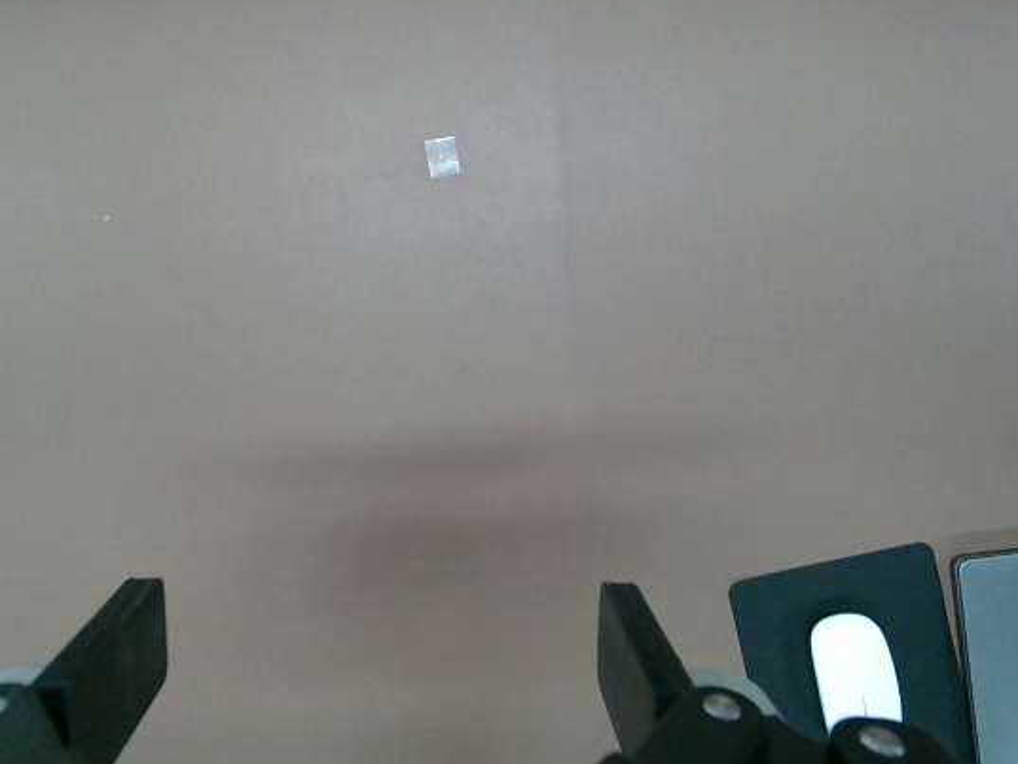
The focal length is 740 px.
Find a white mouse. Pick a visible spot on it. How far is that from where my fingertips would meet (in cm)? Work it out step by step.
Where the fingertips would meet: at (384, 599), depth ≈ 16.4 cm
White mouse: at (852, 664), depth ≈ 56.1 cm
Ahead = object depth − fingertip depth = 56.1 − 16.4 = 39.7 cm
Right of the fingertips ≈ 33.5 cm
Down from the fingertips ≈ 20.2 cm
Distance = √(ahead² + right² + down²) = √(39.7² + 33.5² + 20.2²) = 55.7 cm
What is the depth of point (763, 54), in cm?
55.3
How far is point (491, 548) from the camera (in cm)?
59.3
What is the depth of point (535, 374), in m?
0.582
